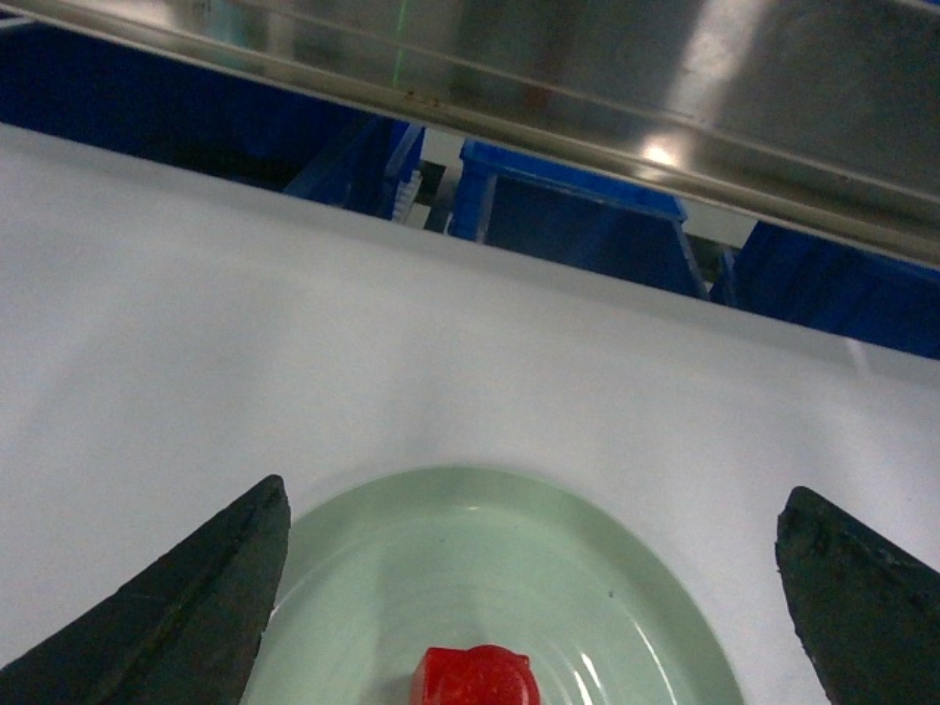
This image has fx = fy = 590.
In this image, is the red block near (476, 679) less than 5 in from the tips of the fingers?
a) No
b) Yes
b)
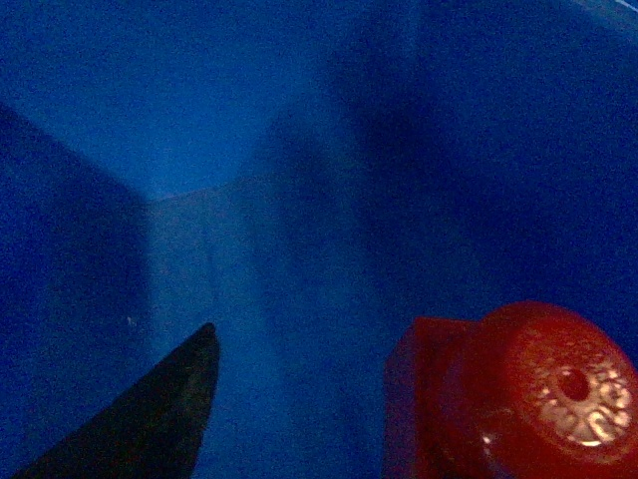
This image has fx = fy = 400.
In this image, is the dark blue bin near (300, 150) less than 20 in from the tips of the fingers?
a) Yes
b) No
a)
